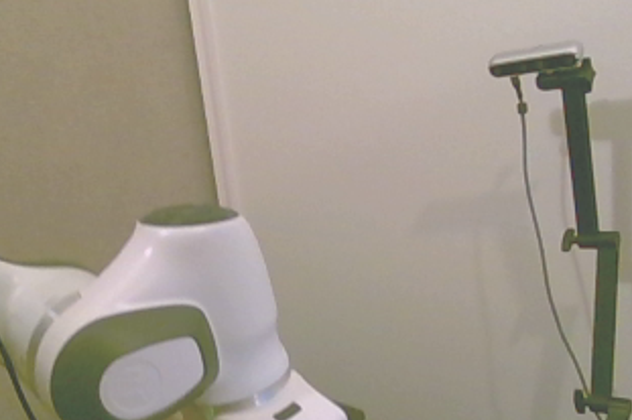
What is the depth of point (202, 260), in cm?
51.6
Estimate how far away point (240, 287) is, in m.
0.532
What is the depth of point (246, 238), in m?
0.535
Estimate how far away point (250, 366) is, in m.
0.553
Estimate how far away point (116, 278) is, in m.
0.502
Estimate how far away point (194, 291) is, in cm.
51.7
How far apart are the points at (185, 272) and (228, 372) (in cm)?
8.1
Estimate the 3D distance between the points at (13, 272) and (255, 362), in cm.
18.4
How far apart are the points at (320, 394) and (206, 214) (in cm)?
15.4
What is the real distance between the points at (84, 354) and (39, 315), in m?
0.055
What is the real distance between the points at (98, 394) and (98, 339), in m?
0.035
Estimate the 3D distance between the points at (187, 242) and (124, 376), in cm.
9.4
